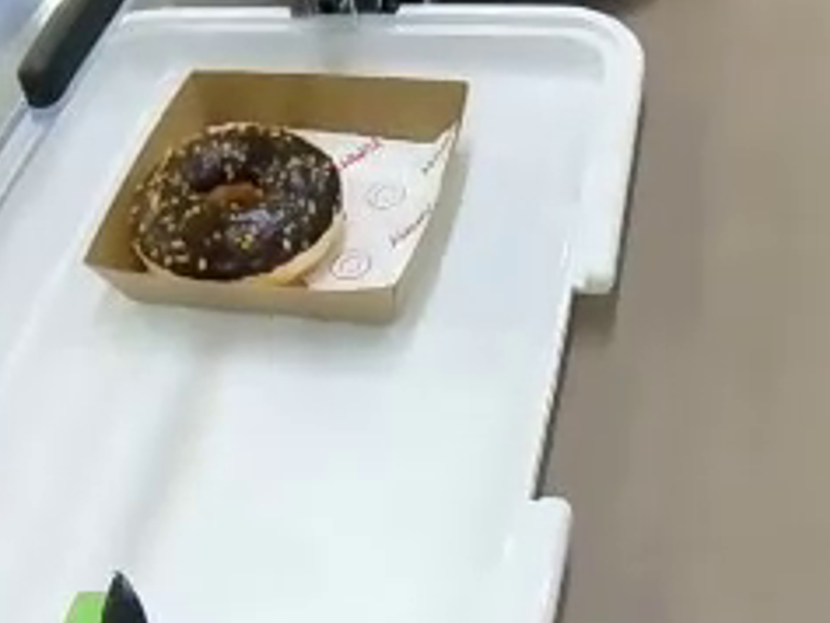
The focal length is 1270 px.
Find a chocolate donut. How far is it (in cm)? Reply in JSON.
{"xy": [239, 208], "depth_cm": 52.7}
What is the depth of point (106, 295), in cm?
54.7
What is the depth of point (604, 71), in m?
0.580
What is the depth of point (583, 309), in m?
0.507
